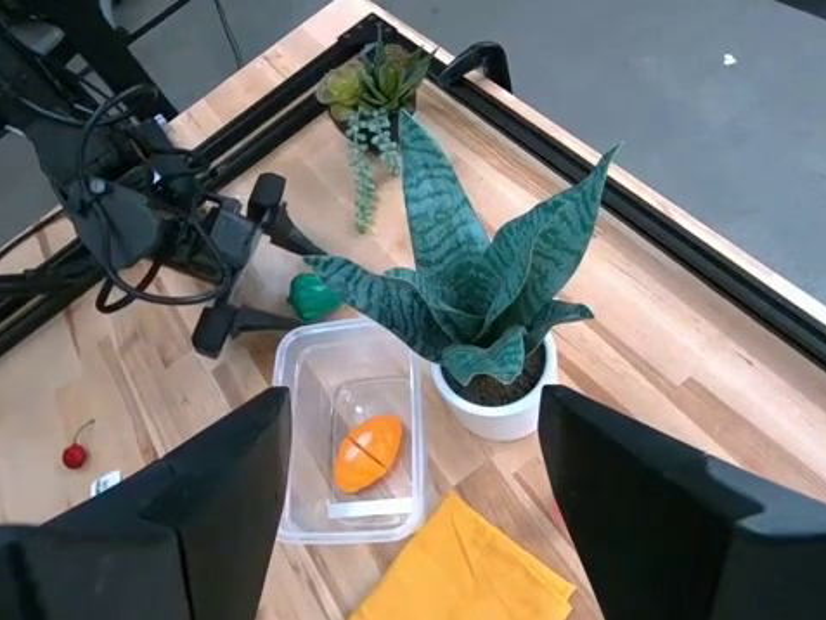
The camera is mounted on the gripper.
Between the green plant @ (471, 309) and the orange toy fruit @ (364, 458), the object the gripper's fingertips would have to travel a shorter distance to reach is the green plant.
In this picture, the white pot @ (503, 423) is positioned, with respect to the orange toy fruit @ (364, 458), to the right.
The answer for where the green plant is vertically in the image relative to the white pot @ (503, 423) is up.
